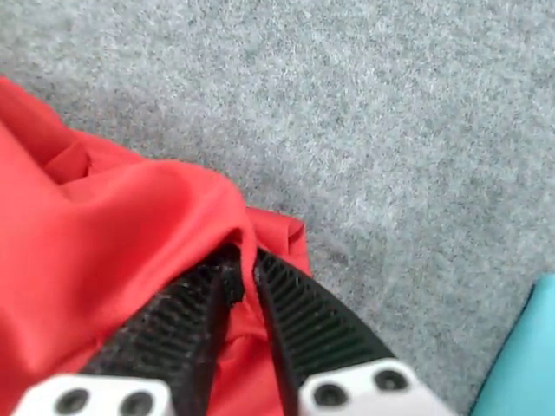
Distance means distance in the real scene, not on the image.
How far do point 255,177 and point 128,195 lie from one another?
2.17 inches

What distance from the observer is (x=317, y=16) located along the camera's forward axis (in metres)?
0.167

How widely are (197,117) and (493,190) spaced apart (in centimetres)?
13.2

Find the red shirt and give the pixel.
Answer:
(113, 235)

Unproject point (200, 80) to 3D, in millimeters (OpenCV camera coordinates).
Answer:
(-29, -50, 159)

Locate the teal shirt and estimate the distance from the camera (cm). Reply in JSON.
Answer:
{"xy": [529, 363], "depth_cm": 15.6}

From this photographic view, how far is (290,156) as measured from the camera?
0.533 ft

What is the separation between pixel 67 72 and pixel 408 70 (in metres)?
0.139

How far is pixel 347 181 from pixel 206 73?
0.073 metres

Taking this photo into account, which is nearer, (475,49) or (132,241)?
(132,241)

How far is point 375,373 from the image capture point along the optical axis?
7.9 cm

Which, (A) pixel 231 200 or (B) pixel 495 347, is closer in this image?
(A) pixel 231 200

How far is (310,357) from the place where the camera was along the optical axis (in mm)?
87

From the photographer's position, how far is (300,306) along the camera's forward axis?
0.345 ft

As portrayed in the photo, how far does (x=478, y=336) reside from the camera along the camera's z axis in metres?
0.171

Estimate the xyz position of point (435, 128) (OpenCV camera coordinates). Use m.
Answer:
(0.071, -0.033, 0.172)

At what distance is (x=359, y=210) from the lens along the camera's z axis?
0.165 meters

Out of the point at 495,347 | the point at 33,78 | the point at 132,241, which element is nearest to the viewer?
the point at 132,241

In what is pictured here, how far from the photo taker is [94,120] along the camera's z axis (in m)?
0.152
